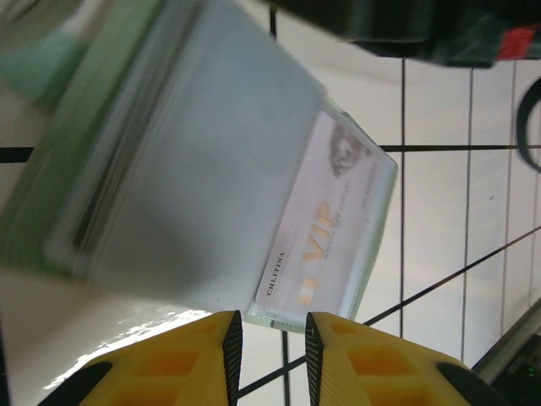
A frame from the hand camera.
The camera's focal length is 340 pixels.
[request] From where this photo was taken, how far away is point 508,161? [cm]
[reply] The range from the camera to point 508,161 is 32.5 cm.
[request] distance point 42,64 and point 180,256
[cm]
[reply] Going straight from point 42,64 to point 180,256 covers 7.0 cm.
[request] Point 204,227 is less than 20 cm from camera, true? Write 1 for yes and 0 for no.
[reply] 1
